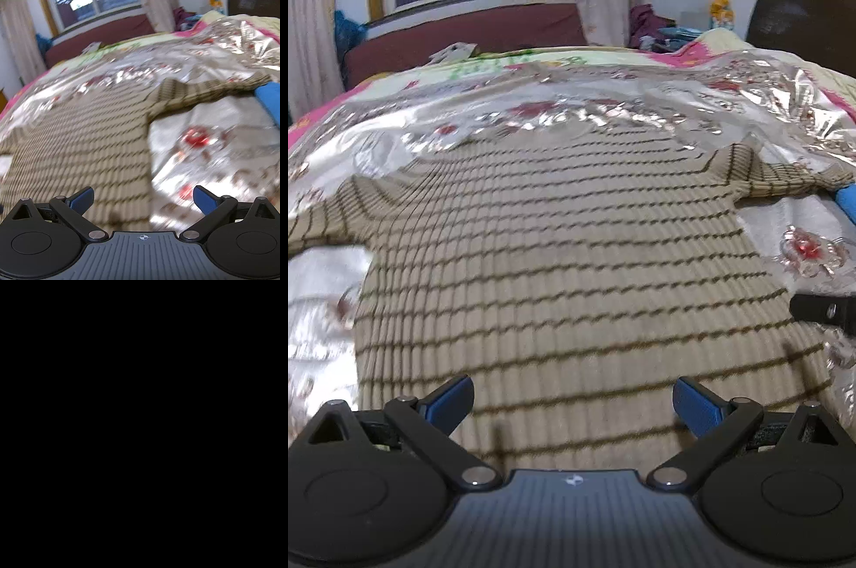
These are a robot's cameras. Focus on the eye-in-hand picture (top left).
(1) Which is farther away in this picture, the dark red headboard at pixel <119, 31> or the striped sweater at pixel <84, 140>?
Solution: The farther one is the dark red headboard.
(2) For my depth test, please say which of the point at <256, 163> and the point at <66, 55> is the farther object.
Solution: the point at <66, 55>
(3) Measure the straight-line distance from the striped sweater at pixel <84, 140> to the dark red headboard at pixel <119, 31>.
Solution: Straight line: 202.1 cm.
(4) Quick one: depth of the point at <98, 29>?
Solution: It's roughly 174.2 cm from the lens.
